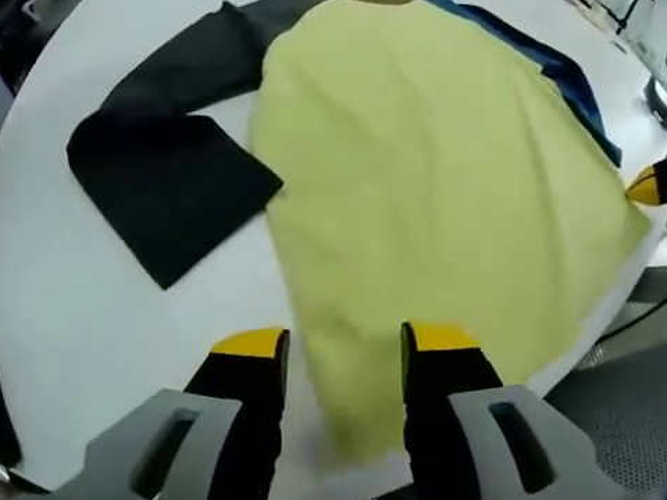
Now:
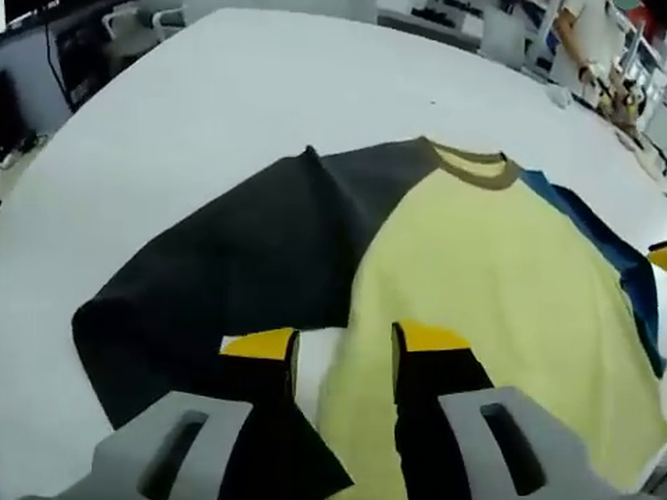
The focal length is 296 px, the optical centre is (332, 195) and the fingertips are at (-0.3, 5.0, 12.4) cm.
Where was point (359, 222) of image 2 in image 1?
[266, 32]
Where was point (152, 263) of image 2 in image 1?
[117, 94]
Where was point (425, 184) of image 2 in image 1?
[324, 5]
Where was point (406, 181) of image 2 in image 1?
[306, 5]
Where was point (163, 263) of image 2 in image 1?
[124, 91]
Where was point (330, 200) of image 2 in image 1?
[243, 26]
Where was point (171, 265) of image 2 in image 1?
[130, 90]
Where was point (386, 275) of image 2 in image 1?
[294, 59]
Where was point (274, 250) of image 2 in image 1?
[204, 60]
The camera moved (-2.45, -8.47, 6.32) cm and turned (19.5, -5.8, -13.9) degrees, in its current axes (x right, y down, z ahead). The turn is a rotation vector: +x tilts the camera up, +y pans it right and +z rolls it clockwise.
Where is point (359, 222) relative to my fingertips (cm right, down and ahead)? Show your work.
Match in image 1: (266, 32)
Lens distortion: too large to triangulate
Depth ≈ 20.4 cm
Right of the camera = (x - centre x) × depth / focal length = (359 - 332) × 20.4 / 296 = 1.9 cm
Down from the camera = (y - centre y) × depth / focal length = (222 - 195) × 20.4 / 296 = 1.9 cm
From the fingertips = (right, down, depth) - fingertips = (1.9, 1.9, 20.4) - (-0.3, 5.0, 12.4) = (2.2, -3.1, 8.0) cm
Between the fingers? no
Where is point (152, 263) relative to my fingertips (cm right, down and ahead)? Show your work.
Match in image 1: (117, 94)
Lens distortion: too large to triangulate
Depth ≈ 14.4 cm
Right of the camera ≈ -10.4 cm
Down from the camera ≈ 3.9 cm
From the fingertips = (right, down, depth) - fingertips = (-10.4, 3.9, 14.4) - (-0.3, 5.0, 12.4) = (-10.1, -1.1, 2.0) cm
Between the fingers? no
